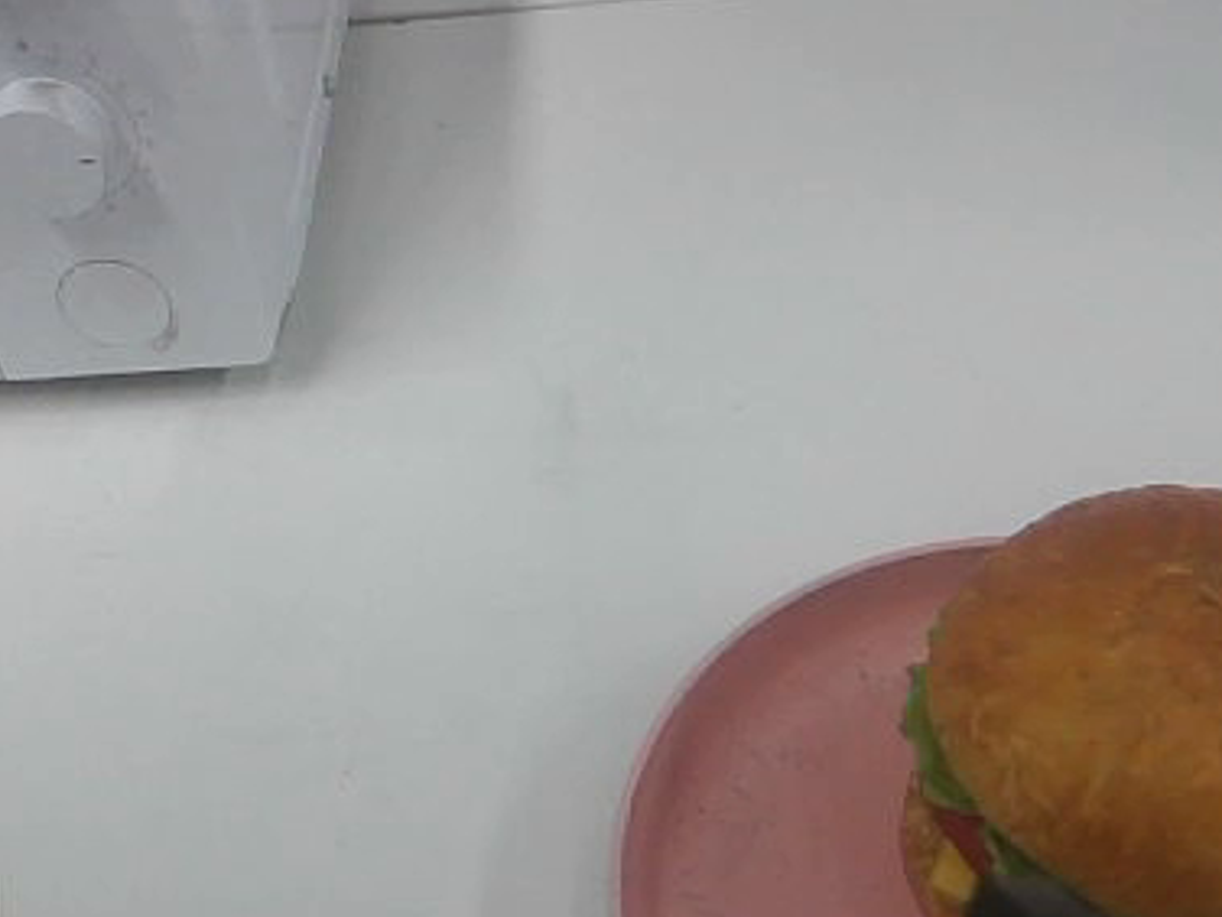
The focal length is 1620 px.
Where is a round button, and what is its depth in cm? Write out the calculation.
Position in the image: (118, 307)
Endpoints: (60, 304), (170, 304)
Size in the image = 170 - 60 = 110 px
Actual size ≈ 3.5 cm
Distance from the camera = focal length × actual size / size in the image = 1620 × 3.5 / 110 = 51.5 cm
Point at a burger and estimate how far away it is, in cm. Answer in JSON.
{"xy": [1187, 710], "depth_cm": 30.7}
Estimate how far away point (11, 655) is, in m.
0.484
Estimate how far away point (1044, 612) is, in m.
0.331
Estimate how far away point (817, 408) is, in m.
0.516
